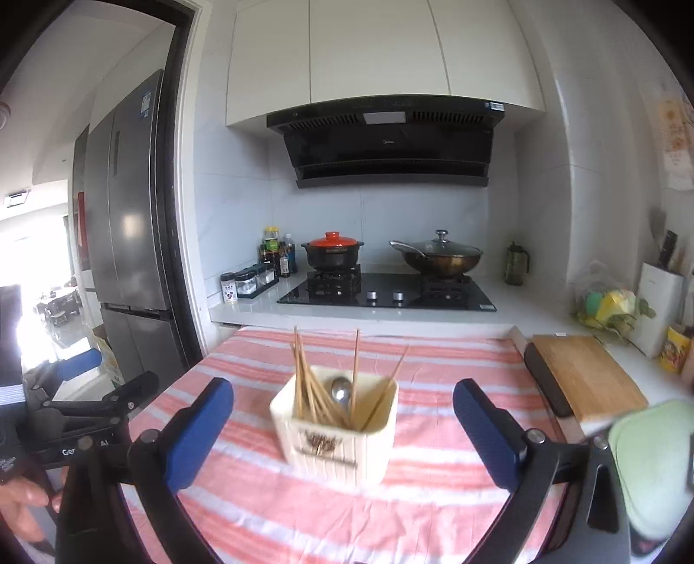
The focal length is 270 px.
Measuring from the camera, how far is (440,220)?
113.5 cm

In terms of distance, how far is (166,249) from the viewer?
775 mm

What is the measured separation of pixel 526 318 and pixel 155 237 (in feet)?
4.22

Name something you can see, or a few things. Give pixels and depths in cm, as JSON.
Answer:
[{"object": "ribbed cream plastic utensil holder", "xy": [336, 438], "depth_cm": 28.7}, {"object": "pink-and-white striped table", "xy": [434, 490], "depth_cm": 29.0}]

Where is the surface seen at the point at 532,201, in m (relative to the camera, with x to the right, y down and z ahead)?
(0.791, -0.408, 0.843)

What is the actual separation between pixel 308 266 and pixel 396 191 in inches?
22.64

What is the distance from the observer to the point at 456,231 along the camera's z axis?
113.3 centimetres

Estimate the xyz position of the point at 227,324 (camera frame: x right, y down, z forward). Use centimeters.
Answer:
(-42.8, 9.1, 92.2)

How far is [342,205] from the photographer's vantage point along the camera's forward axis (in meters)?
1.23

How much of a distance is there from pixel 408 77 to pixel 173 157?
833mm

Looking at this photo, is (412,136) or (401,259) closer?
(412,136)

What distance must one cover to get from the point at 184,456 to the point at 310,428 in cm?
25.0

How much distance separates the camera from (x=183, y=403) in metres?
0.48

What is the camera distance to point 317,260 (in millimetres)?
1001

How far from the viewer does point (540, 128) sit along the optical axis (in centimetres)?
63.6

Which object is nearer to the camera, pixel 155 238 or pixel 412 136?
pixel 155 238

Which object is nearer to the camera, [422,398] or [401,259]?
[422,398]

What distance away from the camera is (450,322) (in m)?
0.70
